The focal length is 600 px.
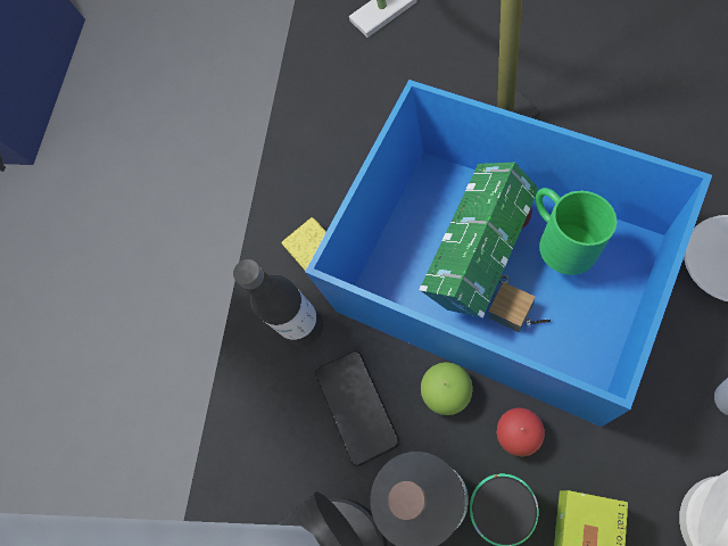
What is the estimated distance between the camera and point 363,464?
813 mm

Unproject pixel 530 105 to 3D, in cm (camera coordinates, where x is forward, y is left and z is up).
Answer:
(94.1, -26.5, 26.7)

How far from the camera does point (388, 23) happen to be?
106.8cm

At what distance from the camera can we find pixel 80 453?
1809mm

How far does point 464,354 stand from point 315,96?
541 millimetres

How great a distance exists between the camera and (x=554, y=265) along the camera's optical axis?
31.19 inches

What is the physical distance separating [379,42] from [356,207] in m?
0.415

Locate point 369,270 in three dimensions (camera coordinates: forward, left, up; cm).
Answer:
(90.7, -0.9, 0.4)

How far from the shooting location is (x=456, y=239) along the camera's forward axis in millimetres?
778

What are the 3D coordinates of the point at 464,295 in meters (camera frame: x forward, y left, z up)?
(0.740, -0.125, -0.027)

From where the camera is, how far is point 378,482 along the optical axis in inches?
22.34

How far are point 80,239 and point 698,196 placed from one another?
6.309 ft

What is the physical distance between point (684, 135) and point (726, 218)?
0.157 m

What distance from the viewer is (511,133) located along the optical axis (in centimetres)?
79.5

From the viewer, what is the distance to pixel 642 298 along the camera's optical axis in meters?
0.807

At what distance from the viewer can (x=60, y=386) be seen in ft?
6.218
